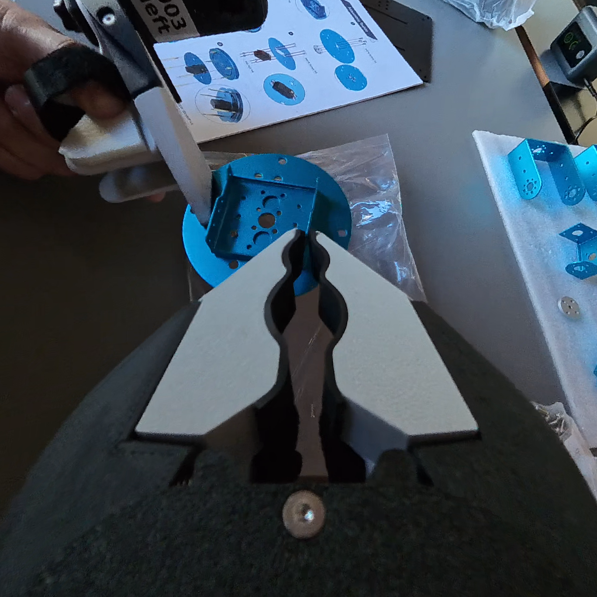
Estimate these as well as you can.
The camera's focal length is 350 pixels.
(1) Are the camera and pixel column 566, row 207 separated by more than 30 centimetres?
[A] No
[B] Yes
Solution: B
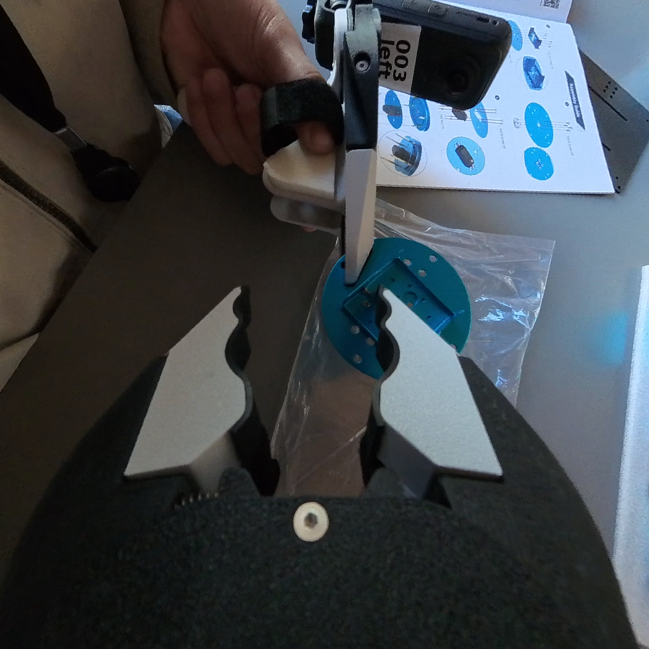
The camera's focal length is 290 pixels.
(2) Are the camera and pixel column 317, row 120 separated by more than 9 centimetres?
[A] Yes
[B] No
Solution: A
